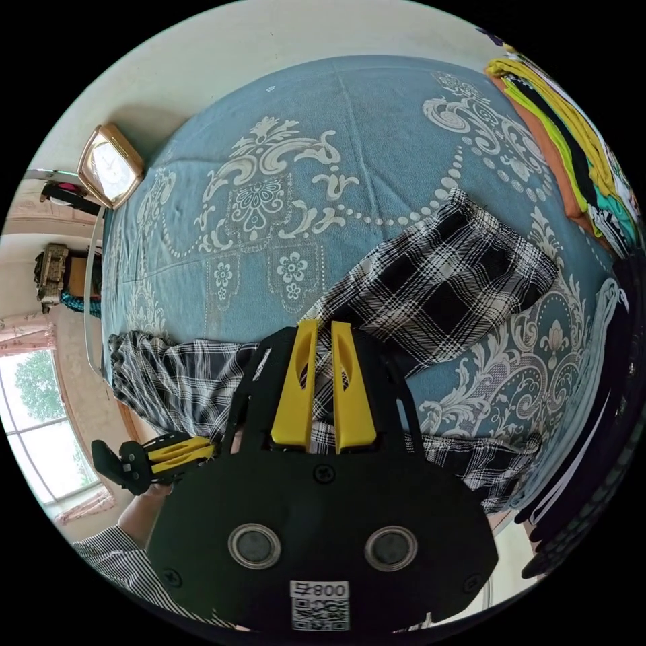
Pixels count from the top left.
Prompt: please estimate depth for the point at <173, 295>
A. 21 inches
B. 40 inches
C. 11 inches
Response: C. 11 inches

Prompt: please estimate depth for the point at <453, 365>
A. 7 inches
B. 39 inches
C. 12 inches
D. 22 inches
Response: A. 7 inches

Prompt: please estimate depth for the point at <423, 305>
A. 7 inches
B. 10 inches
Response: A. 7 inches

